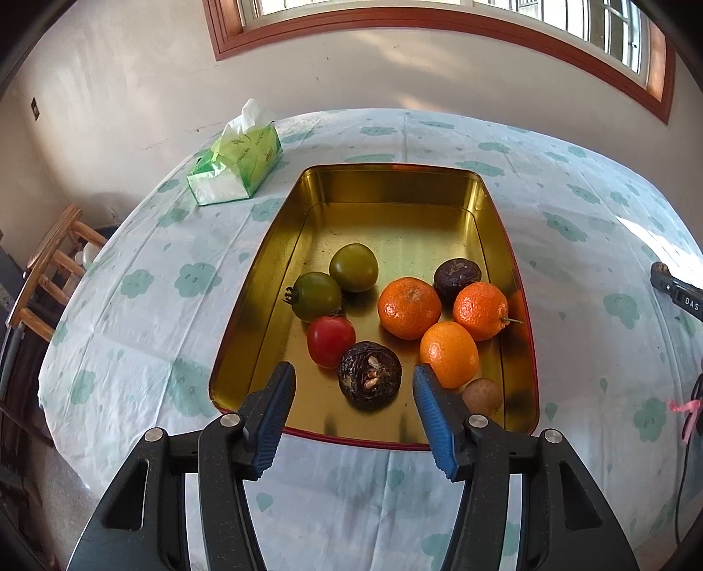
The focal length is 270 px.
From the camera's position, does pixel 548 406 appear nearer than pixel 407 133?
Yes

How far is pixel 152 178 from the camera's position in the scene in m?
0.985

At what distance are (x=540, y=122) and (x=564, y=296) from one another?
2.315ft

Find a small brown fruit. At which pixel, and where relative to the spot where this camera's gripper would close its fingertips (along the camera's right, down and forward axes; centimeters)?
(481,395), offset (7.5, 2.2, 0.6)

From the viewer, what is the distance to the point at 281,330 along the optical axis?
0.200 metres

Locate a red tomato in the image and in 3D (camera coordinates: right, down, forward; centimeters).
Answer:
[331, 341], at (-1.3, 2.7, 16.5)

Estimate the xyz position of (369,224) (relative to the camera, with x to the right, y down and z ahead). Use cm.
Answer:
(1.7, -7.2, 26.0)

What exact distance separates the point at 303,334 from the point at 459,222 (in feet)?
0.608

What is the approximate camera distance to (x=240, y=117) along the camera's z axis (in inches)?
11.33

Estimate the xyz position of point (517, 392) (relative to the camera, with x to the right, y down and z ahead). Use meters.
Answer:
(0.099, 0.057, 0.133)

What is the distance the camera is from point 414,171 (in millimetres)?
237

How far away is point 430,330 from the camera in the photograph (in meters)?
0.161

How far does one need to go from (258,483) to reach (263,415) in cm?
10.3

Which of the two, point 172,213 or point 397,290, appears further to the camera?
point 172,213

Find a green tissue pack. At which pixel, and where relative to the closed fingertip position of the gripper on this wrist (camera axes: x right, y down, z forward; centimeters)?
(234,164), offset (-14.7, -20.1, 15.5)

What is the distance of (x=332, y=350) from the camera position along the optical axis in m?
0.165

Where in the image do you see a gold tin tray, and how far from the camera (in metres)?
(250, 324), 0.175 metres

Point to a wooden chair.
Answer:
(48, 264)

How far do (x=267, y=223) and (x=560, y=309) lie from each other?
12.01 inches

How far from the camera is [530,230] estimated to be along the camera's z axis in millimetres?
242

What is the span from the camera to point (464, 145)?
36.5 centimetres

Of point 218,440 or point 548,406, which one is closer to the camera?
point 218,440
